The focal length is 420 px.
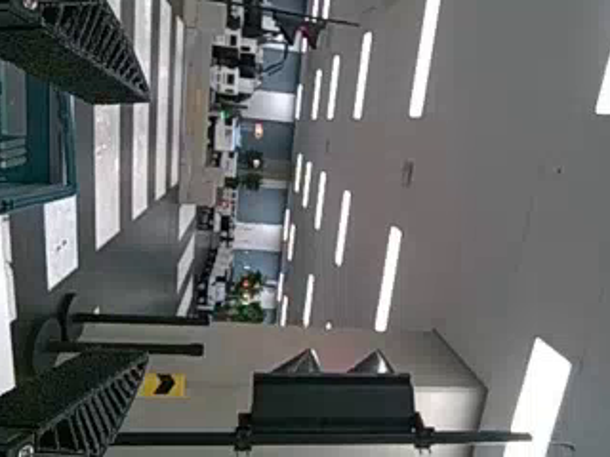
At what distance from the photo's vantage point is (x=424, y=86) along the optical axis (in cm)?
401.0

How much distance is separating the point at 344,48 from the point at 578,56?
623.2 centimetres

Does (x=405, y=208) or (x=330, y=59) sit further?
(x=330, y=59)

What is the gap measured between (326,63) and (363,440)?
888.6 centimetres

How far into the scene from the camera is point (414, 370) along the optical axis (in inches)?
110.42

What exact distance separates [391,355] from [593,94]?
2018 mm

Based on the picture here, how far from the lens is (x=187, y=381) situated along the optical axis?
8.159ft

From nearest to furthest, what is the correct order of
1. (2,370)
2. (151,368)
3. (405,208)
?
(2,370) → (151,368) → (405,208)

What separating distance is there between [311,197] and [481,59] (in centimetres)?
721.4

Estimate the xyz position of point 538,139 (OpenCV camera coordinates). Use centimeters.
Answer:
(134.2, -51.0, 235.7)

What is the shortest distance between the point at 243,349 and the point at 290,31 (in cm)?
492.1

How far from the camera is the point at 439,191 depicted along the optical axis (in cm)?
355.3

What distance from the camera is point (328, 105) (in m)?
8.711

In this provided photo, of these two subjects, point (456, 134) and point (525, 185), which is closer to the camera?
point (525, 185)

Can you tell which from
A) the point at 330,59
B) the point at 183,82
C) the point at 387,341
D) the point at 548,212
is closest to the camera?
the point at 548,212

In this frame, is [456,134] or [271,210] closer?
[456,134]

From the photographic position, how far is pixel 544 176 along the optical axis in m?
2.289

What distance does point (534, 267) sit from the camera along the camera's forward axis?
232.0 cm

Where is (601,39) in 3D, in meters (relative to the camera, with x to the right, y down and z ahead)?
(1.421, -0.911, 1.957)

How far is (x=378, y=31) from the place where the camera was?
5.698 m

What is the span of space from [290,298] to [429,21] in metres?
8.576

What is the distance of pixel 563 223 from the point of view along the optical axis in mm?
2117

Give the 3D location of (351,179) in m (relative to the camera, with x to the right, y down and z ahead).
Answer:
(0.747, -0.779, 6.622)
